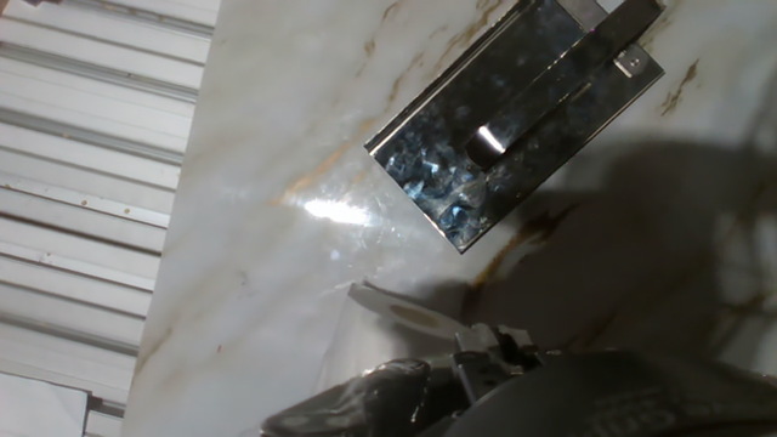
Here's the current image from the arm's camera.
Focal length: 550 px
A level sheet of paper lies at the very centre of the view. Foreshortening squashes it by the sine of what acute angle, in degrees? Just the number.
88
